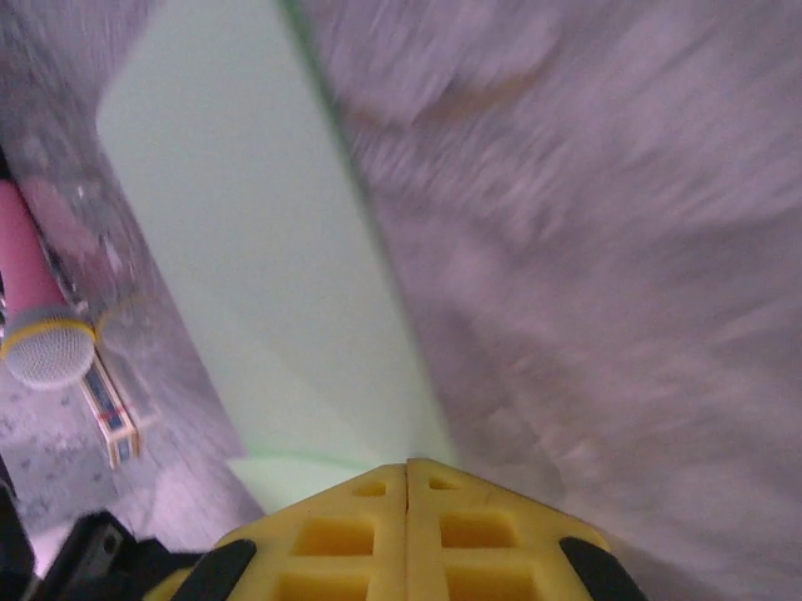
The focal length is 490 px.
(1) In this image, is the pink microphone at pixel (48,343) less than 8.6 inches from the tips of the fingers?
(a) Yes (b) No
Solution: (b)
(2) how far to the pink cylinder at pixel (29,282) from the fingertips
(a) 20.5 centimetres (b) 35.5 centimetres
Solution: (b)
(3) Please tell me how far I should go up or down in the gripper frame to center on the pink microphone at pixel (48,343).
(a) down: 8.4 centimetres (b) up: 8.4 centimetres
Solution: (a)
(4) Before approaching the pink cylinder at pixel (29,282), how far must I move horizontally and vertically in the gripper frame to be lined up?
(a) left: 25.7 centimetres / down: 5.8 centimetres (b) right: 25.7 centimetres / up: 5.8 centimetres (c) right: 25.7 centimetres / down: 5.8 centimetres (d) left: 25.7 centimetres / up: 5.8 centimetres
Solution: (a)
